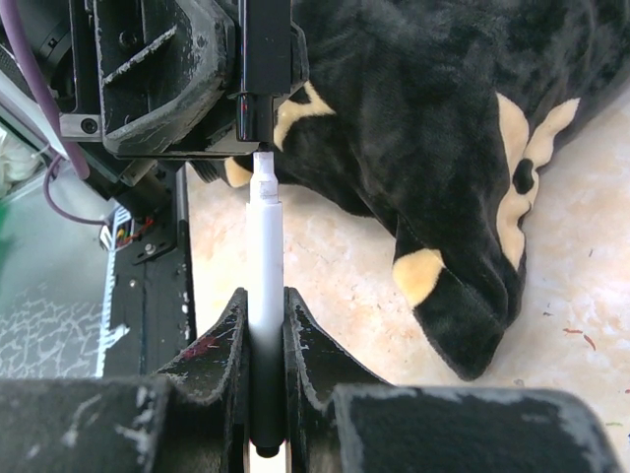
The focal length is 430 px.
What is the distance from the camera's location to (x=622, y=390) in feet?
0.94

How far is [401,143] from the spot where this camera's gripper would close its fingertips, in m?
0.20

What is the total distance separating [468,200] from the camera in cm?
29.5

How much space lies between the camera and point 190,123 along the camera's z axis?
0.13 meters

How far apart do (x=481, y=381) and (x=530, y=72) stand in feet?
0.74

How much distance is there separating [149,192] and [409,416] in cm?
59.0

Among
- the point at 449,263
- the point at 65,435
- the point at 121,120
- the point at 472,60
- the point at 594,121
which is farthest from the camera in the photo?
the point at 594,121

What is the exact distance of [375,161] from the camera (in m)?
0.33

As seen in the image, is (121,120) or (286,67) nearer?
(286,67)

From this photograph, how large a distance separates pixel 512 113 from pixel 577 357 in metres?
0.18

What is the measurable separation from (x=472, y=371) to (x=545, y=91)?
215mm

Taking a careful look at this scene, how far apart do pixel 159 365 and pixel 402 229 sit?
0.958ft

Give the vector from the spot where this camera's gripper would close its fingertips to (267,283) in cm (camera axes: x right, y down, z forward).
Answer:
(0.3, -1.0, -4.2)

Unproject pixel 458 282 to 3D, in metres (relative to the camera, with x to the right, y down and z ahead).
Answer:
(0.106, 0.034, 0.324)

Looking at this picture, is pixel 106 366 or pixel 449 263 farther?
pixel 106 366

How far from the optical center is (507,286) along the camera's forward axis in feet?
1.03

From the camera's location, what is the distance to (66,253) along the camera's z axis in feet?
2.10

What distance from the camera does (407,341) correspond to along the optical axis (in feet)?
1.18

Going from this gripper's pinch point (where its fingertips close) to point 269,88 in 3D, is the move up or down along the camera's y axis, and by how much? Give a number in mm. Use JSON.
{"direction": "up", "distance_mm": 56}

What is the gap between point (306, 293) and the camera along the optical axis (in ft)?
1.40

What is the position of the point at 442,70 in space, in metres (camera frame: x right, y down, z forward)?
(0.084, -0.111, 0.290)

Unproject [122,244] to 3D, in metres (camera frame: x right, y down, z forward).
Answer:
(-0.276, 0.012, 0.590)

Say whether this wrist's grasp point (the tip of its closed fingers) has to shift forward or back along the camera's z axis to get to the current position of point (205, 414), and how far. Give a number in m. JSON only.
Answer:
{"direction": "back", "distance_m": 0.104}

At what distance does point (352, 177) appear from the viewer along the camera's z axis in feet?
1.26

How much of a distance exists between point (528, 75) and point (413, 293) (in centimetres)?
17.8

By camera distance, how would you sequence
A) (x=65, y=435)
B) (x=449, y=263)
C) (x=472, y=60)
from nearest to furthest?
1. (x=65, y=435)
2. (x=472, y=60)
3. (x=449, y=263)

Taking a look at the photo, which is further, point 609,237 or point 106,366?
point 106,366
